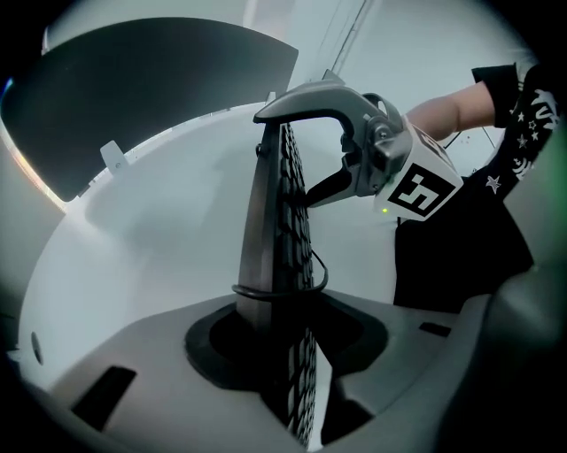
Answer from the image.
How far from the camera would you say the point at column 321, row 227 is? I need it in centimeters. 19.9 centimeters.
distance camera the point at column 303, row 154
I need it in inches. The camera is 11.3 inches from the point at column 303, row 154.
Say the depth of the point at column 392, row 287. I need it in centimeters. Its depth is about 18.3 centimeters.
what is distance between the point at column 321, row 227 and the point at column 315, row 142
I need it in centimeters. Looks like 28.2 centimeters.
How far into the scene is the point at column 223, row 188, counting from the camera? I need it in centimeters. It's 18.4 centimeters away.
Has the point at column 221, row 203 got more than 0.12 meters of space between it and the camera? Yes.
